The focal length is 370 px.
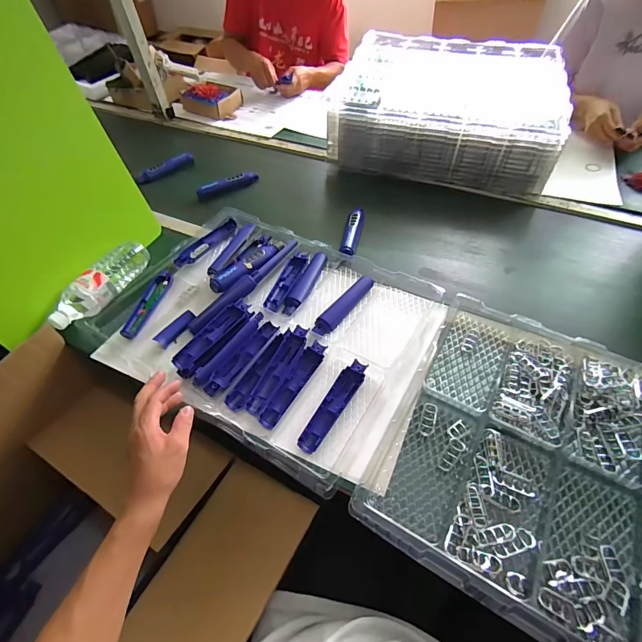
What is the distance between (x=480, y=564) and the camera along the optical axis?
43.9 centimetres

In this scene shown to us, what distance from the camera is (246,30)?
1.425 m

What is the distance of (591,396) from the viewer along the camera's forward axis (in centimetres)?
56.4

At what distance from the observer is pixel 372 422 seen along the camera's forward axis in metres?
0.564

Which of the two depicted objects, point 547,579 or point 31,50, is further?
point 31,50

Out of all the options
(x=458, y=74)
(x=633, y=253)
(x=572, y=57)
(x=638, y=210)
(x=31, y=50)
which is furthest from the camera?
(x=572, y=57)

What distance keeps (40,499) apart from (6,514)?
5.3 cm

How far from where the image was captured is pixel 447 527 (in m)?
0.467

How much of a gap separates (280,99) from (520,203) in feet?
3.032

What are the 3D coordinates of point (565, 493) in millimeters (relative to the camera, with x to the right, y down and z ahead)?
(326, 230, 491)

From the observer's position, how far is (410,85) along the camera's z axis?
3.190ft

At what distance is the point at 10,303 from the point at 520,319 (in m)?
0.919

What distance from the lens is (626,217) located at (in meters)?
0.861

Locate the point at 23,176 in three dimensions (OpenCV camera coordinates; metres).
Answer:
(-0.522, -0.253, 0.646)

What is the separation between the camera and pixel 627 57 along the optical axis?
39.59 inches

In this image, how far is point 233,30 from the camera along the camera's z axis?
1.441 meters

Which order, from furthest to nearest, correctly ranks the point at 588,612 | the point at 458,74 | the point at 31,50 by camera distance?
the point at 458,74 > the point at 31,50 > the point at 588,612

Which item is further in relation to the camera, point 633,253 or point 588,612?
point 633,253

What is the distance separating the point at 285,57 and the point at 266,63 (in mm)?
226

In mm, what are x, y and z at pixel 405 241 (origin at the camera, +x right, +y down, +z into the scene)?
(201, -188, 873)

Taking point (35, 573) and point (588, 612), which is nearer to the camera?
point (588, 612)

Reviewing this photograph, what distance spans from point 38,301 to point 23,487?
35.3 cm

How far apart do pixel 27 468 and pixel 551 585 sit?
0.861m
